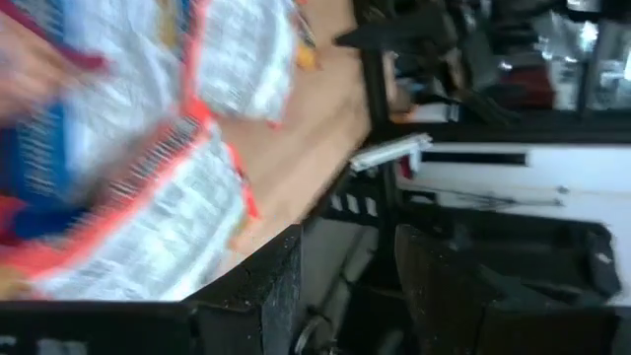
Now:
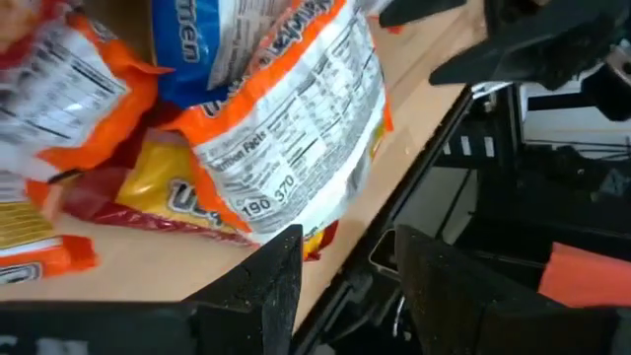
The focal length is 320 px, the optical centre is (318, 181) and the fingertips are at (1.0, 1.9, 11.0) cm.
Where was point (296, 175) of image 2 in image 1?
[143, 286]
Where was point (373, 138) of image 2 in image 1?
[232, 232]
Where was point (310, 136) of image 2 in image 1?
[158, 254]
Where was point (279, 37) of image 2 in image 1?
[131, 175]
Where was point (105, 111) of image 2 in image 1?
out of view
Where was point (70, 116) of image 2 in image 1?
out of view
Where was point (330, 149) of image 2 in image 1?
[179, 259]
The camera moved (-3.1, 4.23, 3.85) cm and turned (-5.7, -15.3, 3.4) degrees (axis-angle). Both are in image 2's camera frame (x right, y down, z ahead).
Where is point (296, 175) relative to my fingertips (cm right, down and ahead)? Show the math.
Match in image 1: (143, 286)
Lens distortion: small
Corrected for the turn = (143, 286) rotated by (5.7, 15.3, -3.4) degrees = (250, 250)
Parallax in y = 250 - 175 = 75 px
Pixels from centre = 250 - 181 = 69 px
Depth = (focal length * move down - pixels from centre * move ahead) / parallax = (320 * 4.23 - 69 * 3.85) / 75 = (1353.6 - 265.65) / 75 = 1087.95 / 75 = 14.5 cm
Right of the camera = (x - centre x) * depth / focal length = (296 - 318) * 14.5 / 320 = -1.0 cm
Down from the camera = (y - centre y) * depth / focal length = (175 - 181) * 14.5 / 320 = -0.3 cm
Offset = (right, down, depth) - fingertips = (-1.0, -0.3, 14.5) - (1.0, 1.9, 11.0) = (-2.0, -2.2, 3.5) cm
Between the fingers? no
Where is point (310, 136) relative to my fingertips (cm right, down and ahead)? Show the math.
Match in image 1: (158, 254)
Lens distortion: small
Corrected for the turn = (158, 254) rotated by (5.7, 15.3, -3.4) degrees = (259, 222)
Parallax in y = 222 - 136 = 86 px
Pixels from centre = 222 - 181 = 41 px
Depth = (focal length * move down - pixels from centre * move ahead) / parallax = (320 * 4.23 - 41 * 3.85) / 86 = (1353.6 - 157.85) / 86 = 1195.75 / 86 = 13.9 cm
Right of the camera = (x - centre x) * depth / focal length = (310 - 318) * 13.9 / 320 = -0.3 cm
Down from the camera = (y - centre y) * depth / focal length = (136 - 181) * 13.9 / 320 = -2.0 cm
Offset = (right, down, depth) - fingertips = (-0.3, -2.0, 13.9) - (1.0, 1.9, 11.0) = (-1.3, -3.9, 2.9) cm
Between the fingers? no
